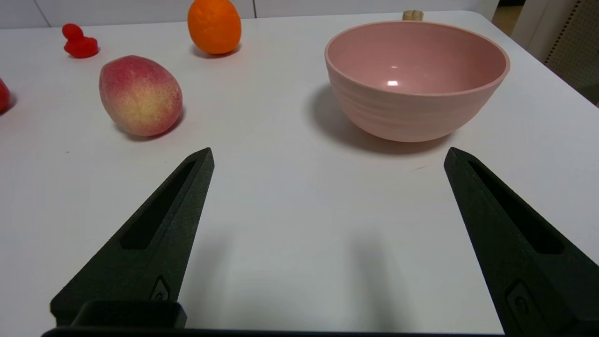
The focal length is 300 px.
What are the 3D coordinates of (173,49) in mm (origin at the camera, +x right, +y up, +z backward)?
(-204, 192, -480)

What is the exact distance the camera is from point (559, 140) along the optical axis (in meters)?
0.282

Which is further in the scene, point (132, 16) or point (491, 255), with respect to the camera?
point (132, 16)

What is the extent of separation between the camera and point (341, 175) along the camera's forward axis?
261 mm

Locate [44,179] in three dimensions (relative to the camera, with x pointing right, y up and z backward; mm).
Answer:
(-236, -9, -276)

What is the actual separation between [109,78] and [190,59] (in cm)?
19.8

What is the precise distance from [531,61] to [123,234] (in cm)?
50.4

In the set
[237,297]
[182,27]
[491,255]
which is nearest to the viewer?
[491,255]

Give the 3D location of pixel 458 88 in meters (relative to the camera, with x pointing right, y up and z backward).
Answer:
(0.157, 0.082, -0.303)

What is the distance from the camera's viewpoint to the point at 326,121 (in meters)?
0.320

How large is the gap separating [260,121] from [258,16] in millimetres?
341

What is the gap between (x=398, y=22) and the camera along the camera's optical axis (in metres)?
0.319

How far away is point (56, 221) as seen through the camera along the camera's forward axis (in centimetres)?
23.9

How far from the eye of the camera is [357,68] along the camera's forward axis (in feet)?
1.042

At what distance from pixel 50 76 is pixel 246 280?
45.6 cm

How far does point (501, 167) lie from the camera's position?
0.260m

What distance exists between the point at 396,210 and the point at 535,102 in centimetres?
23.5

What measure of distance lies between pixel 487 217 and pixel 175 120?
0.296 metres

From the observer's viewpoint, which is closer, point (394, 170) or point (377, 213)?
point (377, 213)

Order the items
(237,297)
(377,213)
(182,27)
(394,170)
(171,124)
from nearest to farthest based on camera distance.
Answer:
(237,297), (377,213), (394,170), (171,124), (182,27)

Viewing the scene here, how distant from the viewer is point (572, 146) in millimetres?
276

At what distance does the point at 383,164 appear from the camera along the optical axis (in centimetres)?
26.9

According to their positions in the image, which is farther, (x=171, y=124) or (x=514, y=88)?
(x=514, y=88)
